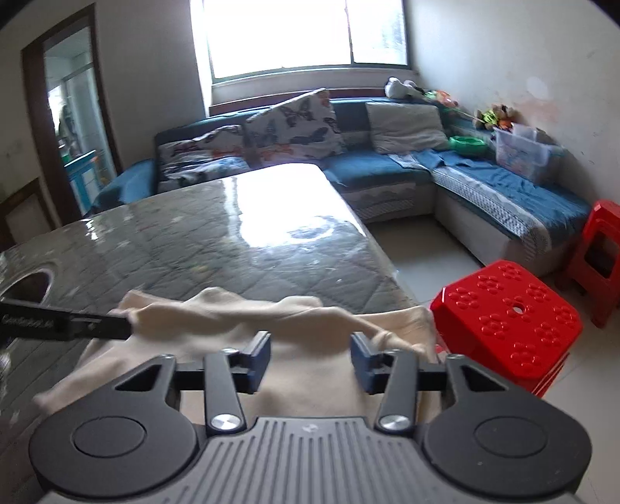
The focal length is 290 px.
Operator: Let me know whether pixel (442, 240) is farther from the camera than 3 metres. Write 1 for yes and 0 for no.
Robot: 0
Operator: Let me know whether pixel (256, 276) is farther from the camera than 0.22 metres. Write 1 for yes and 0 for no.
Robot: 1
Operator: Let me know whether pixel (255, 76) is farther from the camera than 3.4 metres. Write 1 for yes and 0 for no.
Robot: 0
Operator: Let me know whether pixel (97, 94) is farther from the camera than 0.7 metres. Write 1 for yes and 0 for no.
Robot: 1
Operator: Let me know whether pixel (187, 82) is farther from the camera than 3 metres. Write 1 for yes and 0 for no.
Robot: 0
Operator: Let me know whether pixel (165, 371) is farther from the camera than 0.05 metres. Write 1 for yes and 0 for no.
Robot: 1
